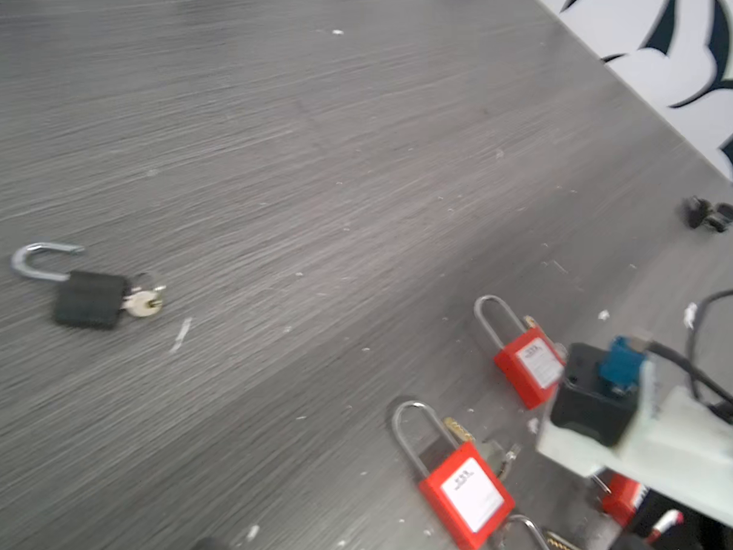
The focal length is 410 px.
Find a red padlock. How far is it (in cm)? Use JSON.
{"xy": [461, 490], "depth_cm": 23.9}
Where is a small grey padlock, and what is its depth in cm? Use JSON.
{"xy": [94, 295], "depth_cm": 23.0}
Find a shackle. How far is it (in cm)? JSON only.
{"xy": [514, 518], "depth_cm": 26.1}
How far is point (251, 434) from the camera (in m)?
0.236
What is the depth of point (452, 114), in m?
0.438
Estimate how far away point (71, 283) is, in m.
0.229
